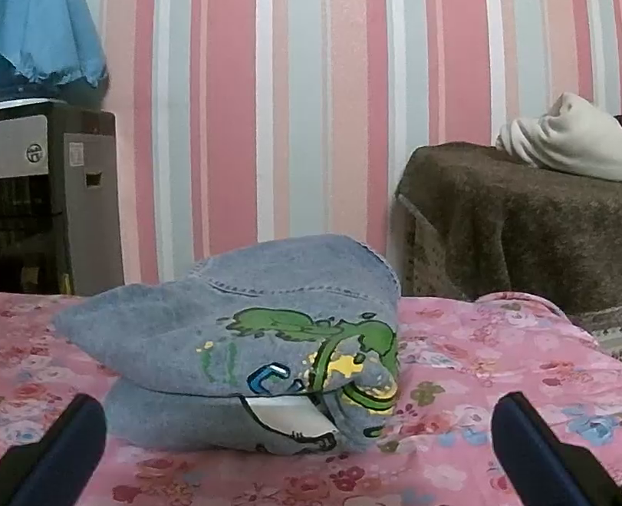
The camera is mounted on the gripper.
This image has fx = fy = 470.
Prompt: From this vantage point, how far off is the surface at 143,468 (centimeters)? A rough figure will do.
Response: About 26 cm.

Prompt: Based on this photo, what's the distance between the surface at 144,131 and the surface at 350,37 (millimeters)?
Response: They're about 513 mm apart.

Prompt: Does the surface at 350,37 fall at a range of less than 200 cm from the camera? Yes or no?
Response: yes

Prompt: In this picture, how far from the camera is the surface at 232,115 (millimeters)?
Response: It's about 1007 mm away.

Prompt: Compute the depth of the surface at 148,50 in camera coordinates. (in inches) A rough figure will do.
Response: 38 in, roughly.

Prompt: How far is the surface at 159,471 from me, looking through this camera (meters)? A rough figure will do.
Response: About 0.26 m.

